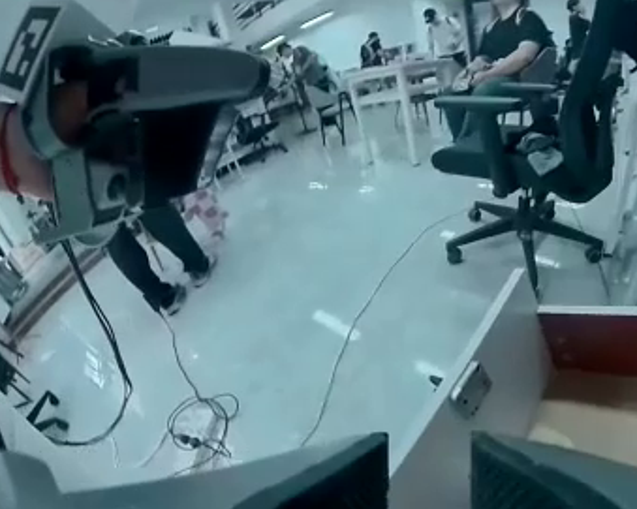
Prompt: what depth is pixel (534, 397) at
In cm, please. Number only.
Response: 22.1

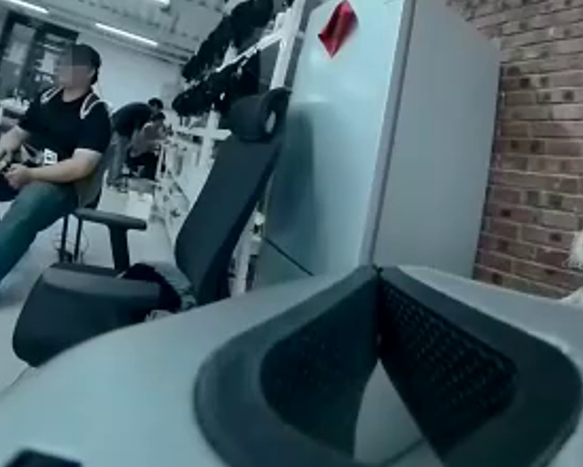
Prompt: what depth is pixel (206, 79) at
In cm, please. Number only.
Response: 183.4

